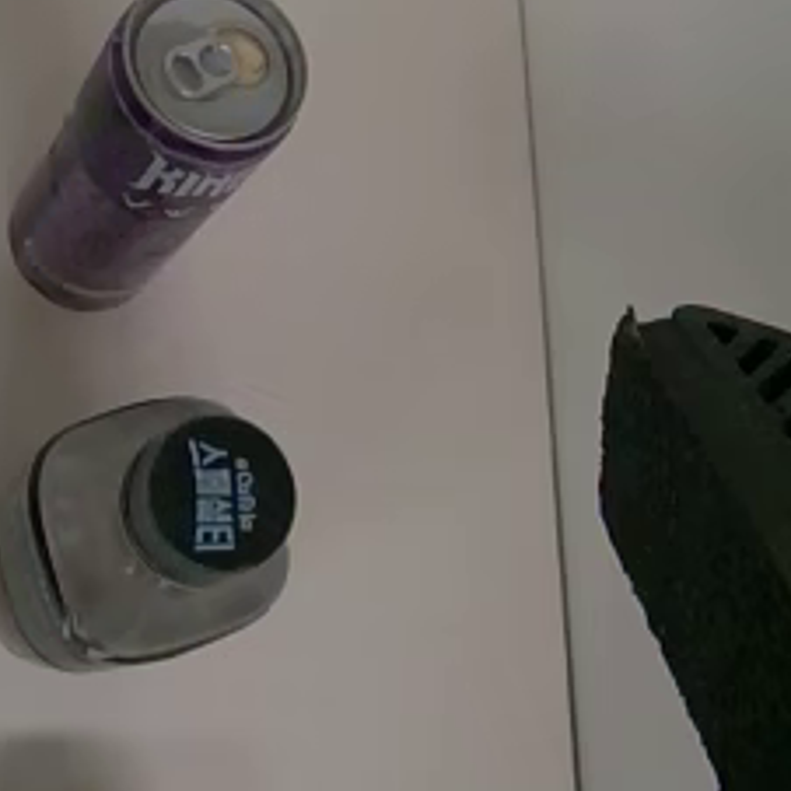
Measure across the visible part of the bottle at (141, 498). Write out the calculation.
True span ≈ 6.7 cm
Opposite edges: (141, 404), (141, 663)
Span in the image = 663 - 404 = 259 px
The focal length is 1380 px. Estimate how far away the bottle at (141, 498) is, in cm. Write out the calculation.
Distance from the camera = focal length × true span / span in the image = 1380 × 6.7 / 259 = 35.7 cm
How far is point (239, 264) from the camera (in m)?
0.536
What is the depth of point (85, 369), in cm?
50.1
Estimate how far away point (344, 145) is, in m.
0.571
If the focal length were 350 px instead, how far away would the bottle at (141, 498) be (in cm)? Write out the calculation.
Distance from the camera = focal length × true span / span in the image = 350 × 6.7 / 259 = 9.1 cm
